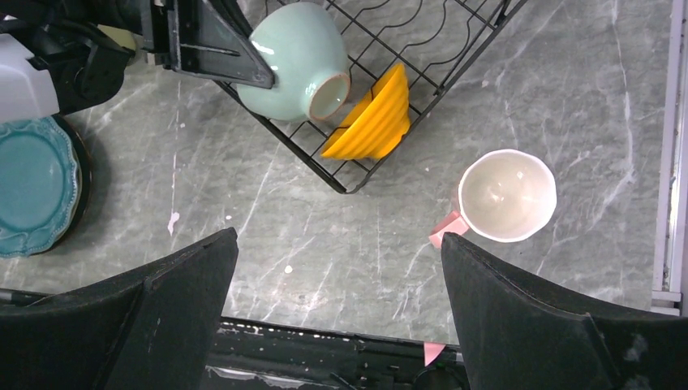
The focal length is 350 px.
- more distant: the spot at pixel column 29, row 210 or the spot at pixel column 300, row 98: the spot at pixel column 29, row 210
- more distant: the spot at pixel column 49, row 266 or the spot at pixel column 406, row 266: the spot at pixel column 49, row 266
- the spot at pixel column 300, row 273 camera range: 17.9in
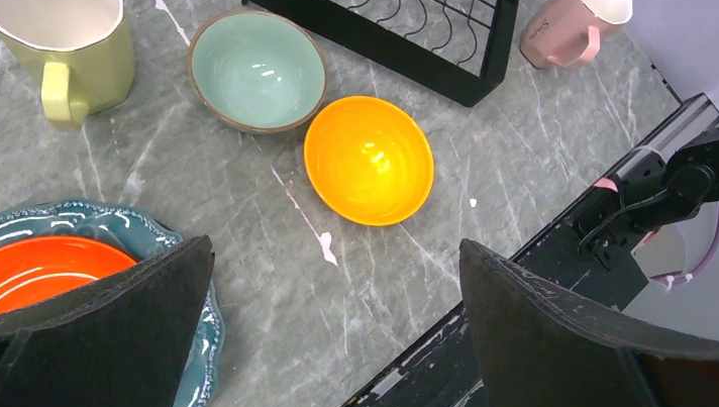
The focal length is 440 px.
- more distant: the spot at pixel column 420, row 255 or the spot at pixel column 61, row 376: the spot at pixel column 420, row 255
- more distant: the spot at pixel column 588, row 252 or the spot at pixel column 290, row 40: the spot at pixel column 588, row 252
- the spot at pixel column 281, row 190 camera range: 16.4in
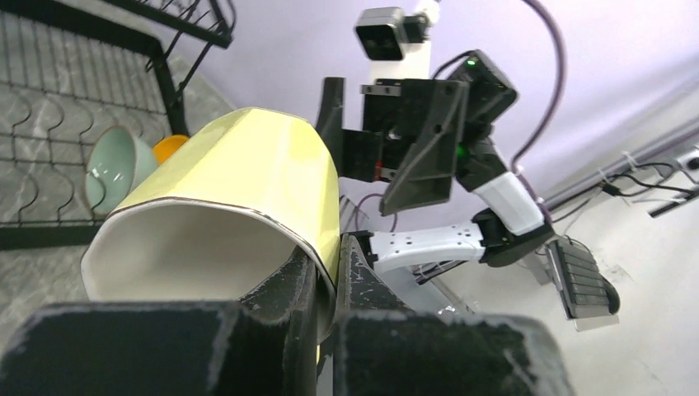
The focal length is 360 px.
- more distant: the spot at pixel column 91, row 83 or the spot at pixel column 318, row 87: the spot at pixel column 318, row 87
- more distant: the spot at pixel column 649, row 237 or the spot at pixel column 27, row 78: the spot at pixel column 649, row 237
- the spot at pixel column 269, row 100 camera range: 33.5in
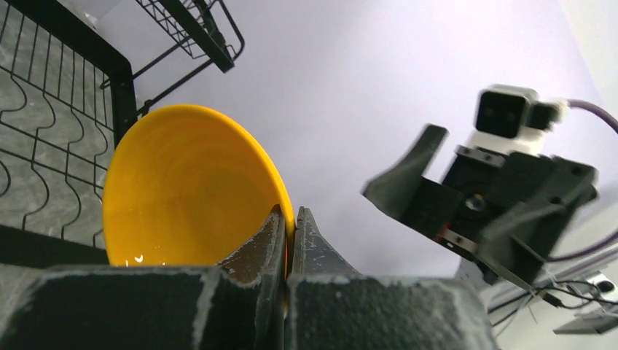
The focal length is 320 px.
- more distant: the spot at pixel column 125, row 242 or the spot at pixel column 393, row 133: the spot at pixel column 393, row 133
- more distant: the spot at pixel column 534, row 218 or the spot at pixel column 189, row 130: the spot at pixel column 534, row 218
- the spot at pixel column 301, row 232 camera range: 4.2in
